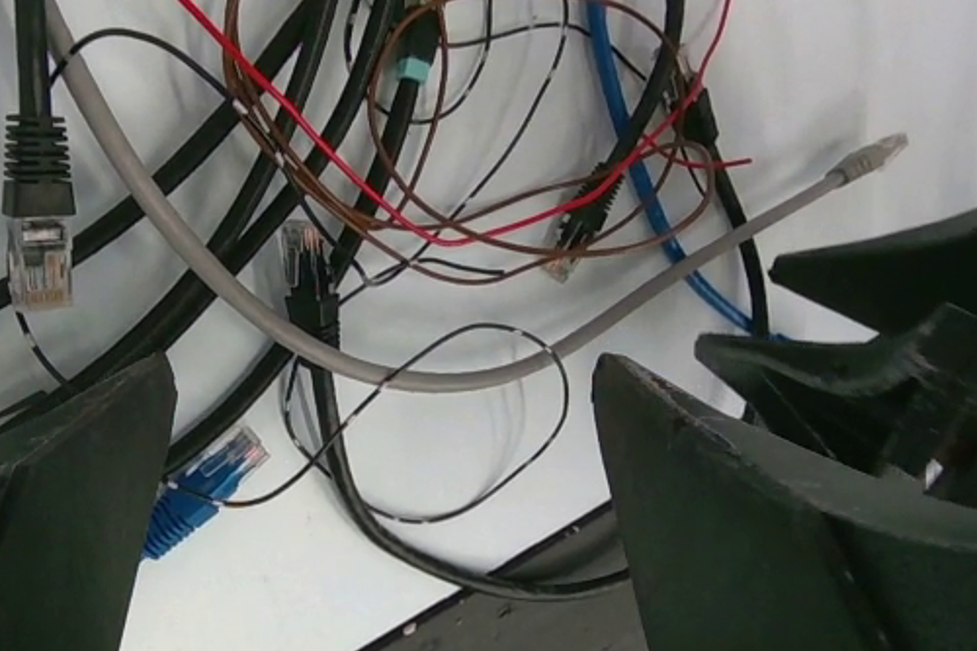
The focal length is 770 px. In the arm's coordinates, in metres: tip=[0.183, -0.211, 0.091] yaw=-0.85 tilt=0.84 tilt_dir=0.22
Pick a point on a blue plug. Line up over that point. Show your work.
Blue plug: at (215, 474)
Where the gripper would land: (278, 319)
Error right in the picture ≈ -0.014 m
Error up in the picture ≈ -0.046 m
Picture right, in the arm's axes = (cos(yaw), sin(yaw)) = (cos(-0.85), sin(-0.85)) = (0.660, -0.751)
Picture up, in the arm's axes = (-sin(yaw), cos(yaw)) = (0.751, 0.660)
Move = error right × picture right + error up × picture up = -0.014 × (0.660, -0.751) + (-0.046) × (0.751, 0.660) = (-0.044, -0.020) m
Goal = tip + move = (0.183, -0.211) + (-0.044, -0.020) = (0.139, -0.231) m
Distance to move = √((-0.044)² + (-0.020)²) = 0.048 m
Lined up already (within 0.02 m)? 0.048 ≥ 0.02, so no
